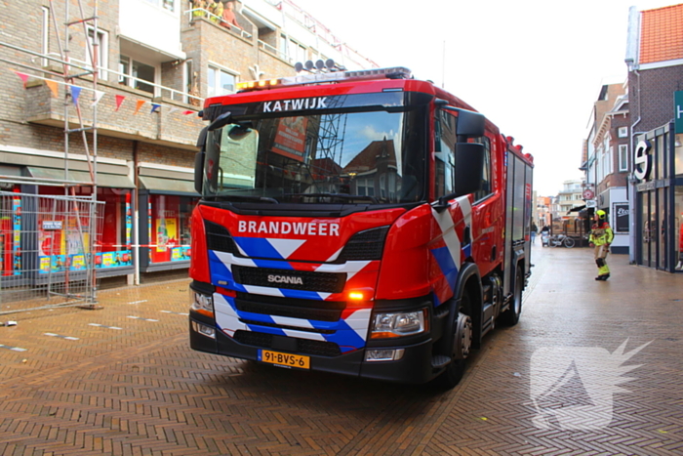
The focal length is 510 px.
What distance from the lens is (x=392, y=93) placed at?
4.16 meters

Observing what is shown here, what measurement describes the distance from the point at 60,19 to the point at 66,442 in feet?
34.4

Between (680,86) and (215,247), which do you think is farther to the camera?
(680,86)

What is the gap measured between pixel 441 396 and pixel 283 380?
5.18 feet

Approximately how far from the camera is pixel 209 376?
533 cm

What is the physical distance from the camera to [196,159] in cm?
505

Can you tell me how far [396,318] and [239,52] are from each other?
14.8 metres

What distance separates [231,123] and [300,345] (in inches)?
84.1

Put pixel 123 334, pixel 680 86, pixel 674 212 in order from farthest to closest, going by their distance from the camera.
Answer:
1. pixel 680 86
2. pixel 674 212
3. pixel 123 334

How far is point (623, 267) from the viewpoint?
766 inches

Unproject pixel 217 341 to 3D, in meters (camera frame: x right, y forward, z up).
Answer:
(-1.11, 4.56, -1.01)

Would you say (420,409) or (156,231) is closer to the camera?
(420,409)

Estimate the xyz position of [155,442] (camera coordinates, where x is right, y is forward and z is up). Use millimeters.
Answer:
(-1365, 3744, -1576)

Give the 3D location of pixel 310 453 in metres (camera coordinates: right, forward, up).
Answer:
(-0.22, 3.58, -1.58)

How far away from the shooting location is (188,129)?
13.5 meters

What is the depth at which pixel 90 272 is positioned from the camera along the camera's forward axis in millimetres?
9516

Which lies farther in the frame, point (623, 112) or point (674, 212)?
point (623, 112)

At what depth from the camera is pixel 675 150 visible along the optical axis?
16531 millimetres

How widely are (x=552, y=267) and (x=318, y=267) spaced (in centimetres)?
1830

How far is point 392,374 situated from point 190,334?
2.01m

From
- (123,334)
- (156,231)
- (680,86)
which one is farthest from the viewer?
(680,86)

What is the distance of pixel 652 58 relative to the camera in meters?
22.9

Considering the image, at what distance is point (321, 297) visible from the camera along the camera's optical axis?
4.05 m
